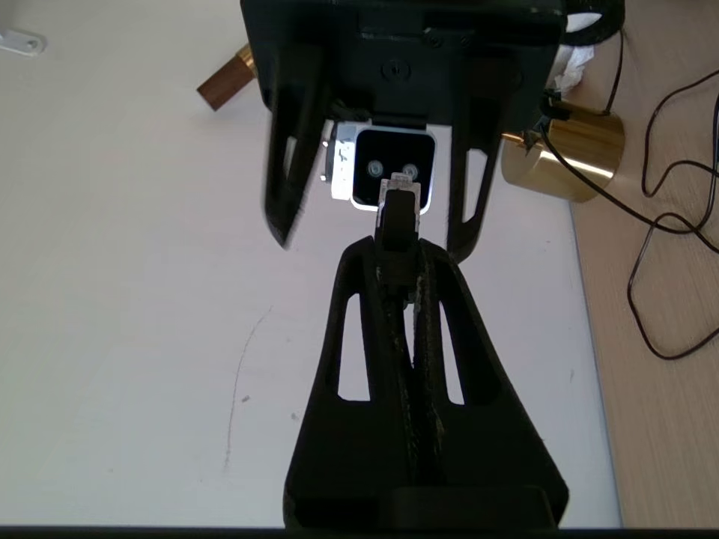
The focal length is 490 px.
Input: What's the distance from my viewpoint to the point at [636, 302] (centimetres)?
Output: 52.0 cm
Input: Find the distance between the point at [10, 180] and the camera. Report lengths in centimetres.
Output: 52.6 cm
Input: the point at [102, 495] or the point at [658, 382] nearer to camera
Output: the point at [102, 495]
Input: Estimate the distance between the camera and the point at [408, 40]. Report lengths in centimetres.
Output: 16.9 cm
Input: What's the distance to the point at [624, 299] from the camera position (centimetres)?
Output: 53.9 cm
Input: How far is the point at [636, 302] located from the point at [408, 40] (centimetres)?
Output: 46.2 cm
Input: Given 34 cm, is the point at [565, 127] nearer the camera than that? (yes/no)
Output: no
